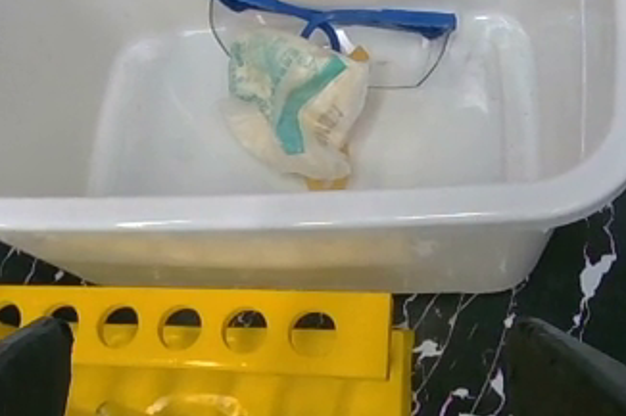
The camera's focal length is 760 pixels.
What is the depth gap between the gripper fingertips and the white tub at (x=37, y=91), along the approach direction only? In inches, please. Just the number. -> 10.6
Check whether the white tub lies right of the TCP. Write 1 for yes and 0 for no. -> 0
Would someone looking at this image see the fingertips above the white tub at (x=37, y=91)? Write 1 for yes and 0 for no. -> 0
